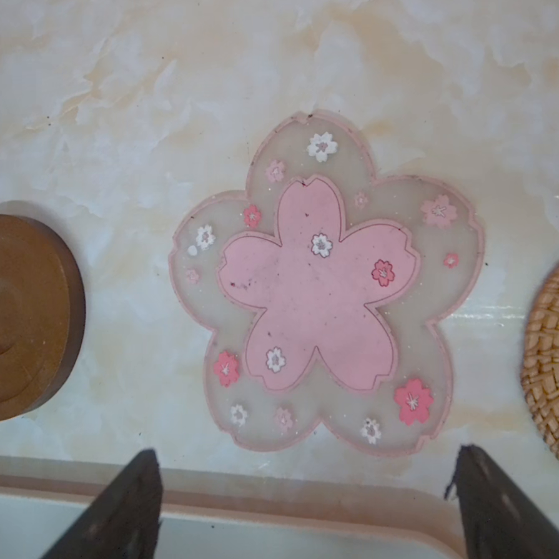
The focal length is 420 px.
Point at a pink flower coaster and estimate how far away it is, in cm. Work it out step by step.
Location: (320, 266)
Opposite edges: (170, 254), (446, 315)
Apparent size = sqrt((446 - 170)**2 + (315 - 254)**2) = 283 px
Actual size ~ 14.2 cm
Depth = focal length * actual size / apparent size = 420 * 14.2 / 283 = 21.1 cm
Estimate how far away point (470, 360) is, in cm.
18.3
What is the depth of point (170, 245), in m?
0.23
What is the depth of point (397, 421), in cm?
18.9
